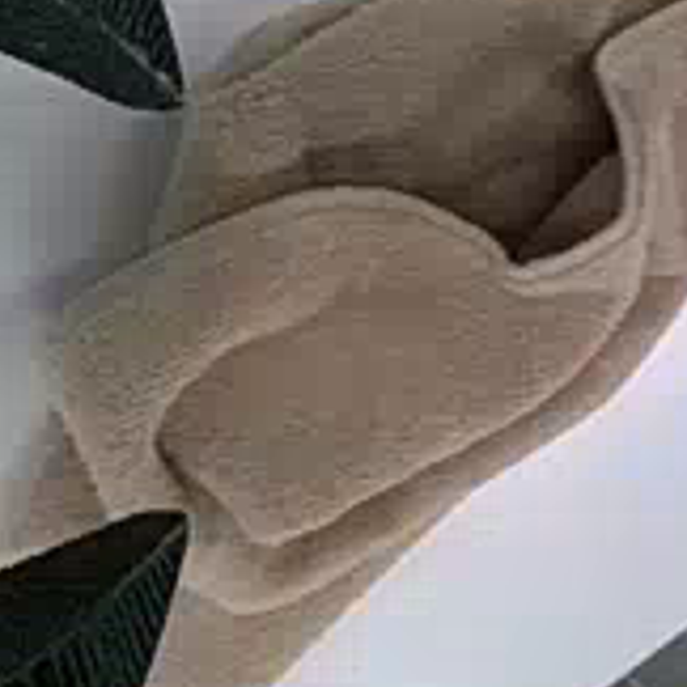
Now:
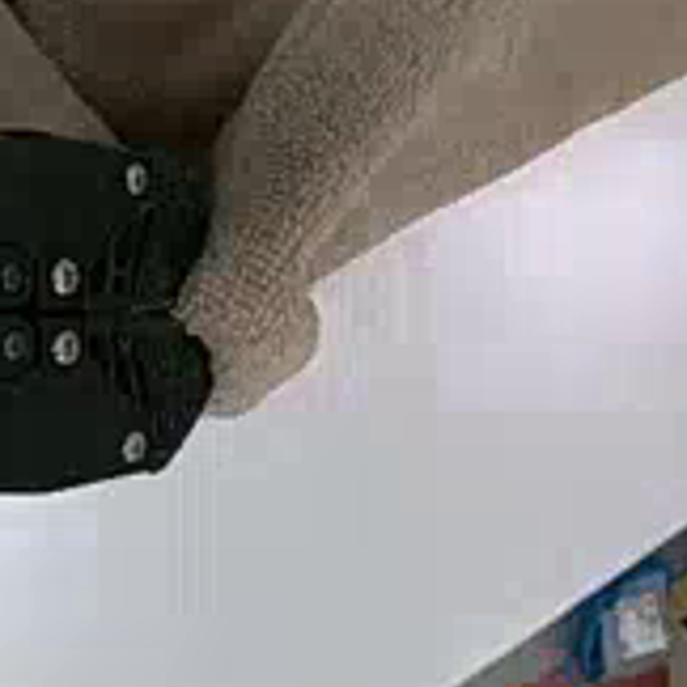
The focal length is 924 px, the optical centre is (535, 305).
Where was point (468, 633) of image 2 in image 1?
out of view
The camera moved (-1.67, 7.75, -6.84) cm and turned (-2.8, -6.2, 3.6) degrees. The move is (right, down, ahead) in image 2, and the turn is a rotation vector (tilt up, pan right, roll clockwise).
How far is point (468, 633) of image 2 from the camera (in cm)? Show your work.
Same point in image 1: out of view, so can't triangulate
Depth ≈ 55.5 cm
